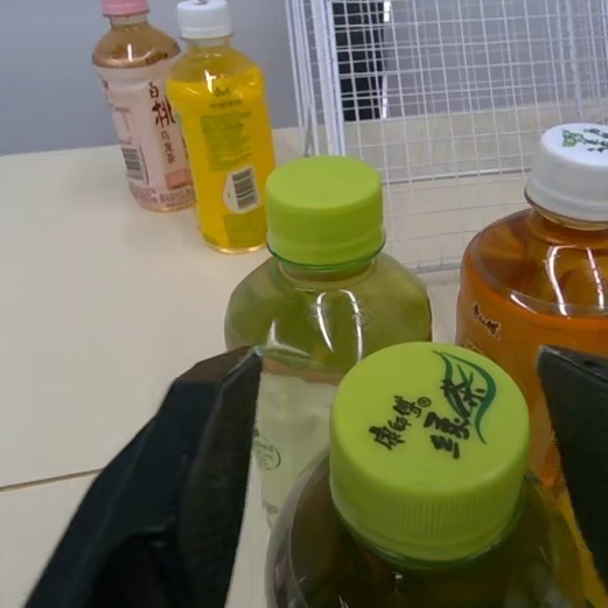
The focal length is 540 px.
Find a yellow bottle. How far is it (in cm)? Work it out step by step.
Pixel: (220, 115)
Edges: (184, 134), (269, 114)
Apparent span = sqrt((269 - 184)^2 + (134 - 114)^2) = 87 px
Real span ≈ 5.6 cm
Depth = focal length * real span / apparent span = 540 * 5.6 / 87 = 34.8 cm
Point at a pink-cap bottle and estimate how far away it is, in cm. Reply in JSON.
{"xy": [144, 100], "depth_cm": 38.1}
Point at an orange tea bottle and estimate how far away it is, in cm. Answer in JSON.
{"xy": [558, 278], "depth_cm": 15.2}
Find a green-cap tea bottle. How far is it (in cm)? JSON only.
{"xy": [432, 448], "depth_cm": 7.2}
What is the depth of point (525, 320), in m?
0.154
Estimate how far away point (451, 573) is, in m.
0.080
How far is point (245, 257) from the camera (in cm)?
38.4
